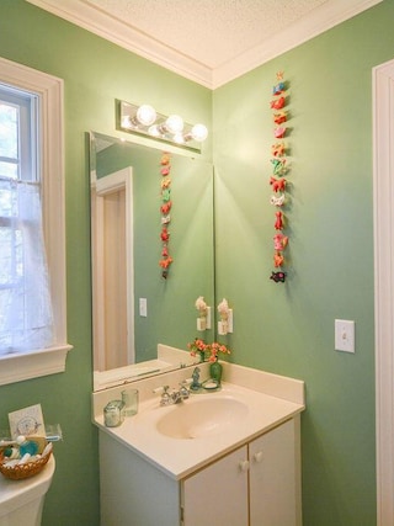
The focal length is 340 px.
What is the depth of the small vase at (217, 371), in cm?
185.2
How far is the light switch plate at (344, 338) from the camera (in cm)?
143.2
